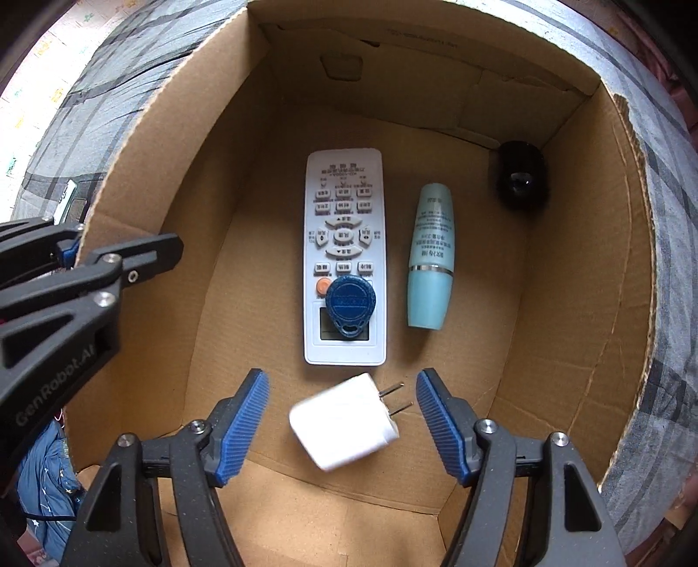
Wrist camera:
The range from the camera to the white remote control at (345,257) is 15 cm.
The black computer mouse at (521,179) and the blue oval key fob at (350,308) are 14 cm apart.
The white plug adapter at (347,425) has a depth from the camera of 13 cm.
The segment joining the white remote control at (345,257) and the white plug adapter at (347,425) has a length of 9 cm.
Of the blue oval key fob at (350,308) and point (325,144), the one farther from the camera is point (325,144).
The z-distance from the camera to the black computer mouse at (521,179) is 13 cm.
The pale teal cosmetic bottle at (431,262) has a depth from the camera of 14 cm.
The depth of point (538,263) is 13 cm.
